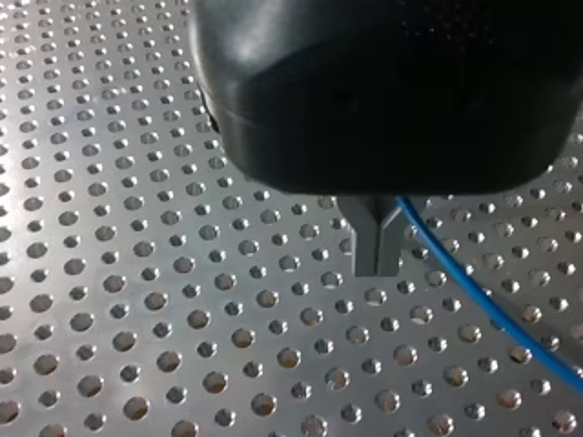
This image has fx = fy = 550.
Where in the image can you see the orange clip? not in the image
How far are the perforated table seen at (79, 274) and pixel (40, 306) from each other, in cm? 1.9 centimetres
